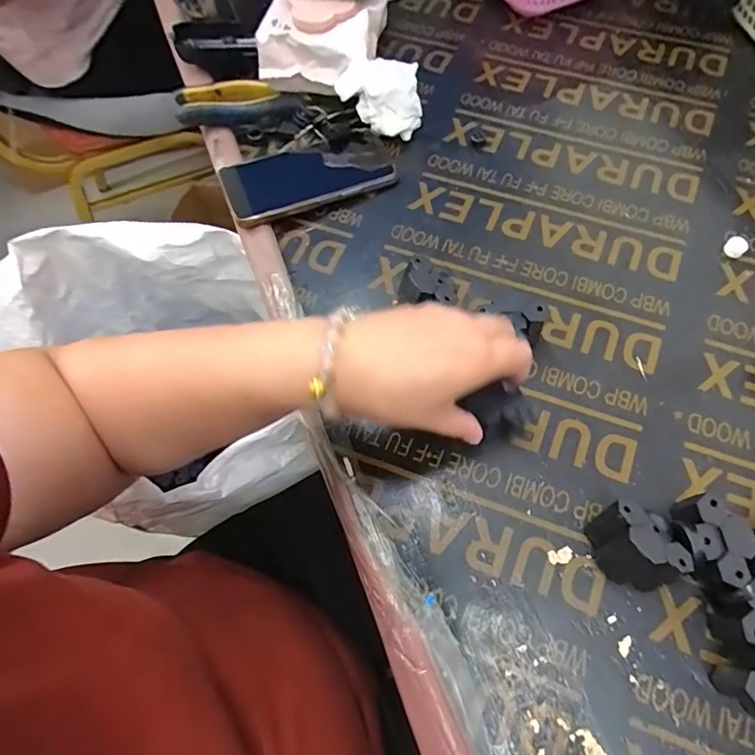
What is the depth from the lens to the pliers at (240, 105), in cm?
49.0
